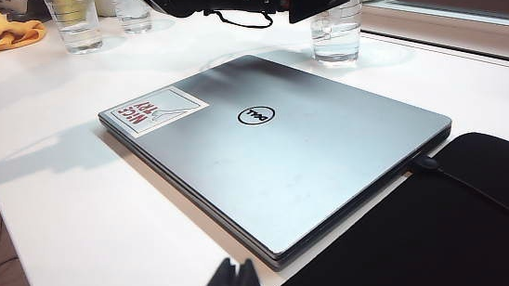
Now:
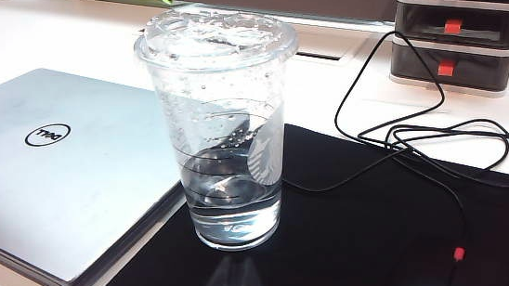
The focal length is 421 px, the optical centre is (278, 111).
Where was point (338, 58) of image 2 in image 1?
out of view
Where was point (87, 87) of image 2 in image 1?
[288, 76]
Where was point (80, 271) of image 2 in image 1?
[286, 247]
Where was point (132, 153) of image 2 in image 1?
[330, 144]
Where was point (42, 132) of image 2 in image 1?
[251, 112]
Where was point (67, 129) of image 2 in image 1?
[272, 112]
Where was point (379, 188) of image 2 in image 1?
out of view
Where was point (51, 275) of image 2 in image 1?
[261, 244]
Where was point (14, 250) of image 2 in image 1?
[231, 214]
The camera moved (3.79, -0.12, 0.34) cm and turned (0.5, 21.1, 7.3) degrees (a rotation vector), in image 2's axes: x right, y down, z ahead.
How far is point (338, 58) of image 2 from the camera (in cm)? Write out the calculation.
In image 1: out of view, so can't triangulate
Estimated depth ≈ 59.8 cm
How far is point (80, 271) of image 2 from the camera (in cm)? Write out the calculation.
In image 1: (286, 247)
Lens distortion: small
Without the rotation = (286, 247) rotated by (-0.5, -21.1, -7.3) degrees = (144, 267)
Parallax in x = 144 − 80 = 64 px
Pixels from centre = 144 − 278 = -134 px
Depth = (focal length × move right − pixels from centre × move ahead) / parallax = (421 × 3.79 − (-134) × 0.34) / 64 = (1595.59 − (-45.56)) / 64 = 1641.15 / 64 = 25.6 cm
